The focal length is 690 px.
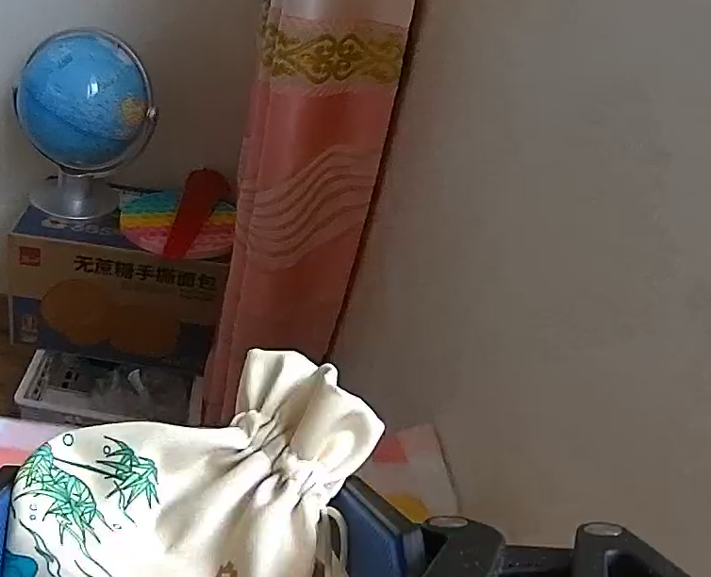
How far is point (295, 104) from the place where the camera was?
712 millimetres

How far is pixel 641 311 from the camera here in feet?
1.010

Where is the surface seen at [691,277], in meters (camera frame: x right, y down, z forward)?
(0.144, -0.006, 0.275)

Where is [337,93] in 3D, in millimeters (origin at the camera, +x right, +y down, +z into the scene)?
(-14, -203, 722)

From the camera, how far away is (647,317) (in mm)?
303

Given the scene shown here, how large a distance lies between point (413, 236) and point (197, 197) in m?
0.544

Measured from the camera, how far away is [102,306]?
100.6cm

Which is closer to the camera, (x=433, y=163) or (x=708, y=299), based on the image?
(x=708, y=299)

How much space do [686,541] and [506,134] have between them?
31.6cm

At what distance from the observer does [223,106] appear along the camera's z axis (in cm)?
112.8

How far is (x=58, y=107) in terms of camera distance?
88.5 centimetres

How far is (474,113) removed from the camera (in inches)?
21.67

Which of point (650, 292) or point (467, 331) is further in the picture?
point (467, 331)

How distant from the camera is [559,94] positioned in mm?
409

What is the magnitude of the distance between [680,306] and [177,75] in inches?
38.60

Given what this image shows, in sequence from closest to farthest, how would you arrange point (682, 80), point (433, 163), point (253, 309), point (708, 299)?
point (708, 299), point (682, 80), point (433, 163), point (253, 309)

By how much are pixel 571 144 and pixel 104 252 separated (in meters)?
0.748
